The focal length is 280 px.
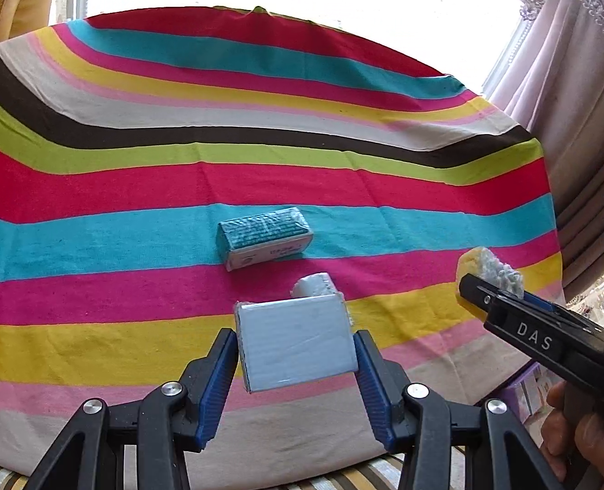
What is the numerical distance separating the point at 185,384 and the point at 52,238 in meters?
0.214

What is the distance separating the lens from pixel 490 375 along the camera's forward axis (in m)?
0.213

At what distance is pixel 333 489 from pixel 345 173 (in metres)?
0.320

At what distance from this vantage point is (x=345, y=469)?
14.7 cm

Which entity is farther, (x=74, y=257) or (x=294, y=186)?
(x=294, y=186)

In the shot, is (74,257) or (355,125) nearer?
(74,257)

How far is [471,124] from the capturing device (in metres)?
0.461

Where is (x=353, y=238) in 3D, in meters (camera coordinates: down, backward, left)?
(-0.006, -0.267, -0.049)

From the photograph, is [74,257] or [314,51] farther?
[314,51]

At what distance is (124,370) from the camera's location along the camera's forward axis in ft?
0.464

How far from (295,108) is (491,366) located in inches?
17.65

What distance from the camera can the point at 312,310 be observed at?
0.107 m

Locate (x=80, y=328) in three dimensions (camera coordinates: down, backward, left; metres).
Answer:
(0.056, -0.145, 0.154)

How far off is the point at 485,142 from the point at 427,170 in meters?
0.152

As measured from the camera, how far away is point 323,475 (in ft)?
0.465

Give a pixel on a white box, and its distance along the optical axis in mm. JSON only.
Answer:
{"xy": [296, 343], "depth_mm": 99}

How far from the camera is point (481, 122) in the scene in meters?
0.455

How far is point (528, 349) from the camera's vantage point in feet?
0.312
